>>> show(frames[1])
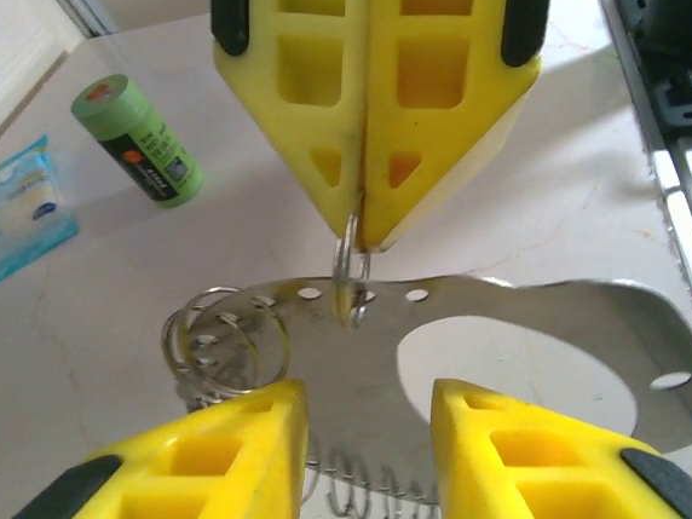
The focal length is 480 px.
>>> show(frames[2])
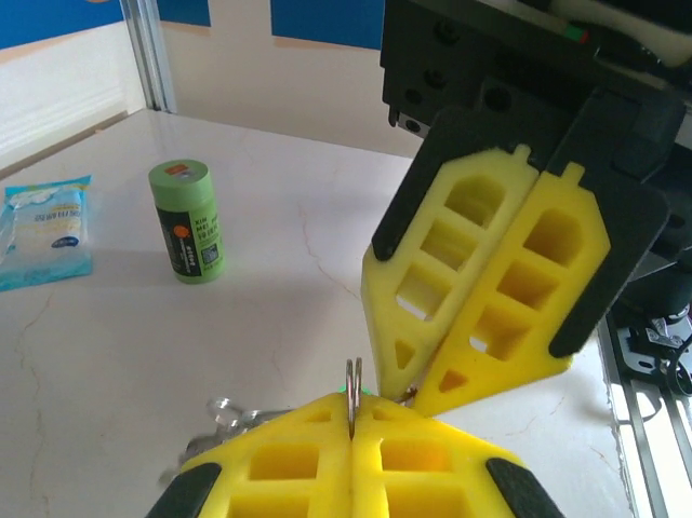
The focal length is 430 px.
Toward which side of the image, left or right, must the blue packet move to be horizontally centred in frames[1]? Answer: right
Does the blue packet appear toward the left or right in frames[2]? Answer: left
